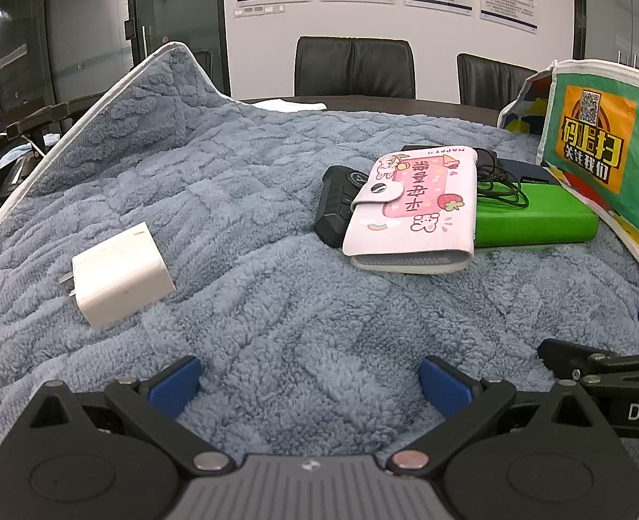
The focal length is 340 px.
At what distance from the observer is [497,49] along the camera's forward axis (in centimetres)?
225.9

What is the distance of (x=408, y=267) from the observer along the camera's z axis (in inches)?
6.88

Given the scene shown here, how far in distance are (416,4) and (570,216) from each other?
114.29 inches

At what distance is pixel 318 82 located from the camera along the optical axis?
119.4 cm

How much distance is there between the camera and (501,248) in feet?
0.665

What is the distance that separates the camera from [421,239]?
16.8 cm

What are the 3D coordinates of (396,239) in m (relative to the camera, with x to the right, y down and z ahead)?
(0.040, -0.011, 0.177)

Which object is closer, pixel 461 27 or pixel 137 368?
pixel 137 368

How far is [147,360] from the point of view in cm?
13.2

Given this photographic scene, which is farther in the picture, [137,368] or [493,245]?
[493,245]

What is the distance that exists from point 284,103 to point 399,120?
0.400 meters

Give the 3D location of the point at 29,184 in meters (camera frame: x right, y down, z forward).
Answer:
(-0.311, -0.086, 0.261)

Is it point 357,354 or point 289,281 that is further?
point 289,281

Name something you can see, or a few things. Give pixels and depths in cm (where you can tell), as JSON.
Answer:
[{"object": "white charger", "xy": [120, 275], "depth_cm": 16.1}, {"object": "green woven bag", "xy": [611, 161]}, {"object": "coiled black cable", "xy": [497, 183]}, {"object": "pink-and-white wallet", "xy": [415, 202], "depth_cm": 19.1}, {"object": "blue-grey blanket", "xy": [269, 289], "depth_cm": 16.8}, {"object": "green box", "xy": [538, 220], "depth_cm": 20.0}]

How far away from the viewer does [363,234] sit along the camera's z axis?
192 mm

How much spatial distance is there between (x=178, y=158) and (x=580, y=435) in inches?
15.14

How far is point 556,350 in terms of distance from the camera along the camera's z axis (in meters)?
0.119

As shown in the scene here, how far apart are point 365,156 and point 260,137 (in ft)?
0.439
